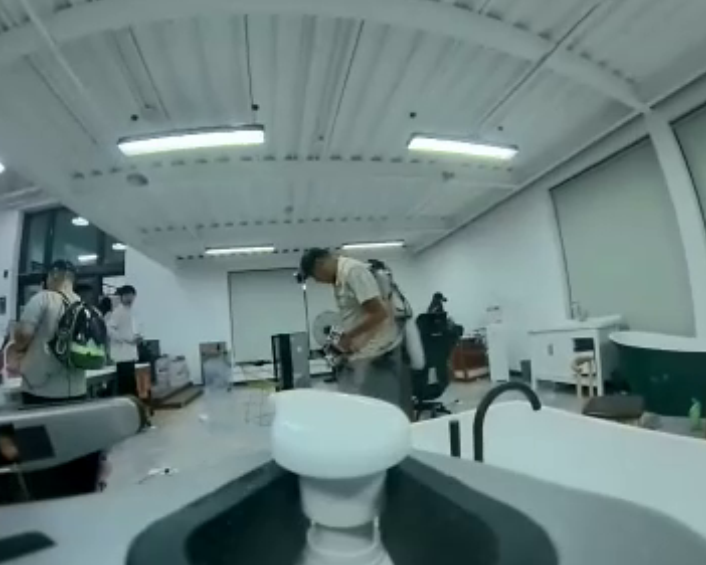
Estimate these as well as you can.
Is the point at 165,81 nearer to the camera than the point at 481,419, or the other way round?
point at 481,419

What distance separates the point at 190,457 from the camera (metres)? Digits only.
2.23

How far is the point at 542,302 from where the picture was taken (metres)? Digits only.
3.87

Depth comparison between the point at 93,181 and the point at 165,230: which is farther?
point at 165,230

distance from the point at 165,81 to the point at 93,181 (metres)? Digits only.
1.85

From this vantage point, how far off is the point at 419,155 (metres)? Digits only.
3.41

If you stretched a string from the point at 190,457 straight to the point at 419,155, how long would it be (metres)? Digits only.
3.93

